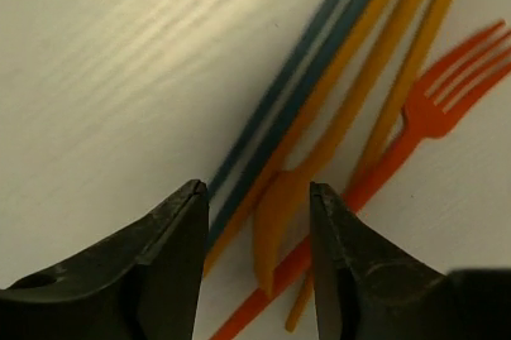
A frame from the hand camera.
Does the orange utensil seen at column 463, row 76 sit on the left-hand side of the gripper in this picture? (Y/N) N
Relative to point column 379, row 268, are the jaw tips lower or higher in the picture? higher
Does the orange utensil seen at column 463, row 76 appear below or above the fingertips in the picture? above
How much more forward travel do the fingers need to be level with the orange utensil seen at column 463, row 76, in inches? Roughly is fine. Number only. 2
